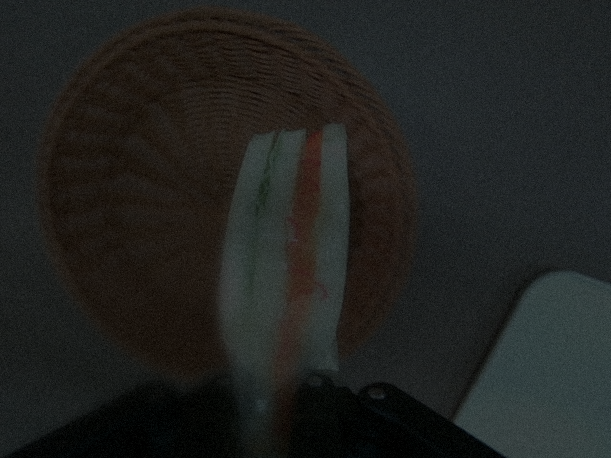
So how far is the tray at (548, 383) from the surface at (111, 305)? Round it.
approx. 41 centimetres
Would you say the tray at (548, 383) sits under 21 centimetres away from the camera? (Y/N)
N
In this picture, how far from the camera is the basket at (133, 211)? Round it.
approx. 33 centimetres
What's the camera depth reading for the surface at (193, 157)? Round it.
approx. 31 centimetres
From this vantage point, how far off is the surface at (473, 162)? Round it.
approx. 31 centimetres
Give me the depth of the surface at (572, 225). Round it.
approx. 32 centimetres
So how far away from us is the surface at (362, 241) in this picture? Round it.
approx. 31 centimetres
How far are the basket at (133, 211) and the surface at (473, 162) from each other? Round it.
approx. 30 centimetres
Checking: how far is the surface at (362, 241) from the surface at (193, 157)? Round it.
approx. 16 centimetres
